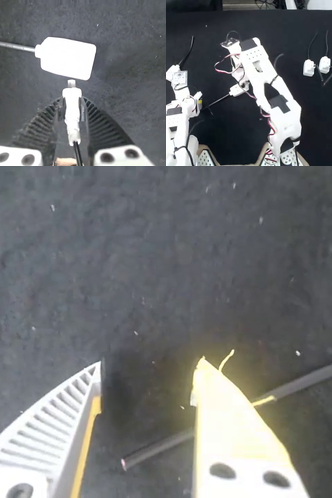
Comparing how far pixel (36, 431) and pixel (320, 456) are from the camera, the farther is pixel (320, 456).
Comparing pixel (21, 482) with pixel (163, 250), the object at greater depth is pixel (163, 250).
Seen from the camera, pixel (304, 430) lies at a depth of 136 mm.
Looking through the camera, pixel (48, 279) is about 126 mm away.
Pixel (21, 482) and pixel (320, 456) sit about 120 mm from each other.
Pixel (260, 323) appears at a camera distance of 134 mm.
